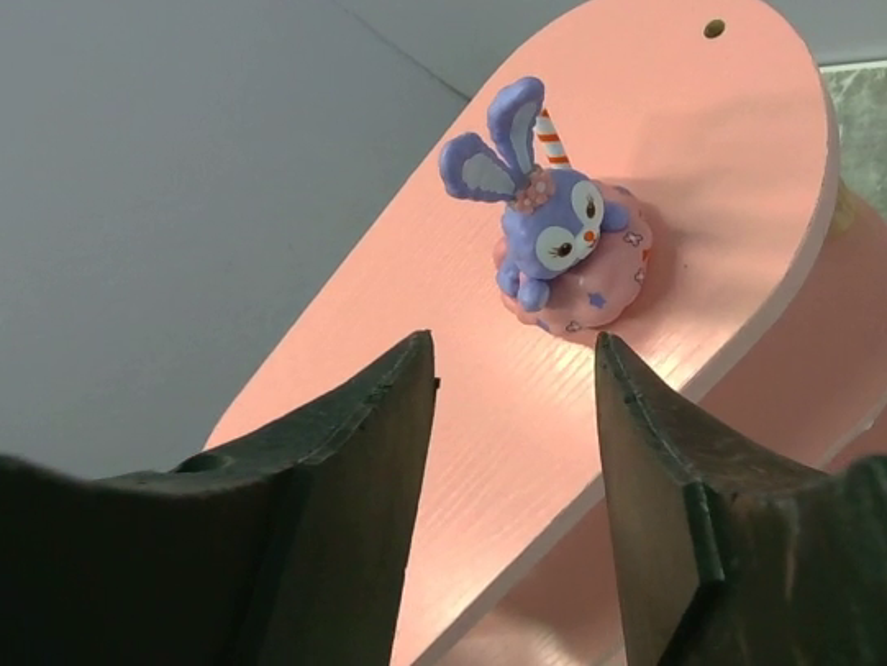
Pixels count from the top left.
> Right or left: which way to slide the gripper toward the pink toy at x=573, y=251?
right
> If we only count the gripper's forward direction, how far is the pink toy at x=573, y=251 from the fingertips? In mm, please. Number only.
45
